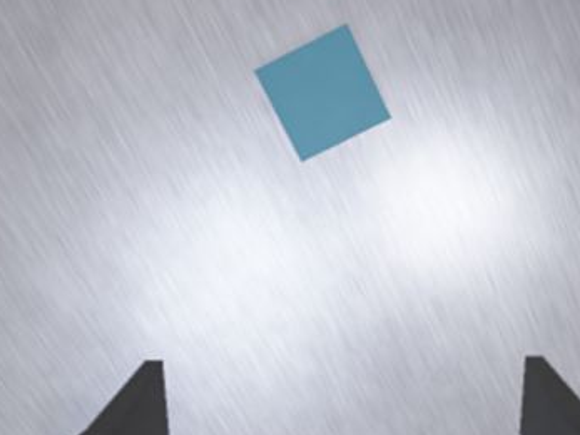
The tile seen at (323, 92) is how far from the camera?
Around 38 centimeters.
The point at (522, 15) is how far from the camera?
Around 35 centimeters.
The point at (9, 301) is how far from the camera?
Around 45 centimeters.
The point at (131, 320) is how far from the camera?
Around 45 centimeters.
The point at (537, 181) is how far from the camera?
Around 38 centimeters.
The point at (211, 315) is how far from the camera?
Around 44 centimeters.
